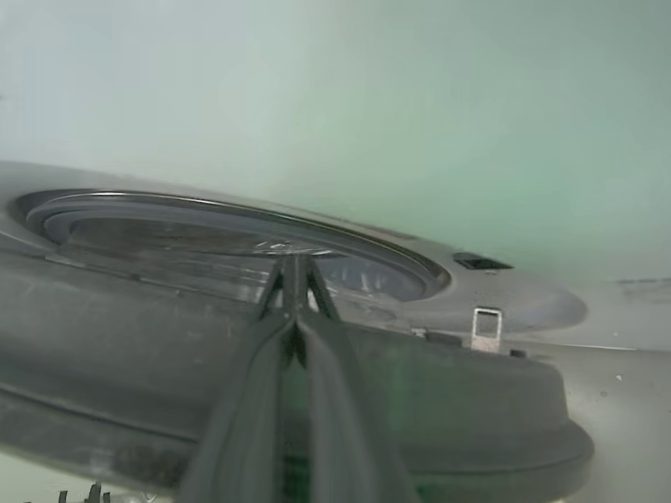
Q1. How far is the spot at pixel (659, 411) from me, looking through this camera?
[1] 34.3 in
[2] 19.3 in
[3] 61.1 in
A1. 2

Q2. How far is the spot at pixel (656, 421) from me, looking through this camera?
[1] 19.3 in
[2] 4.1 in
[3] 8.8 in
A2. 1

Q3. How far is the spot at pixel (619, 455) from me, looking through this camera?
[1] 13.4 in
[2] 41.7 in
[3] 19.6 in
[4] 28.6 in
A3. 3

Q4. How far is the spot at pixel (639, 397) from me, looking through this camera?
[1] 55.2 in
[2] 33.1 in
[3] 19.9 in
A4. 3

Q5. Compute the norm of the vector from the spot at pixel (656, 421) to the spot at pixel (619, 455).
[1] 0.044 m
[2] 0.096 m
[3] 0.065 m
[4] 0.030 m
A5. 3

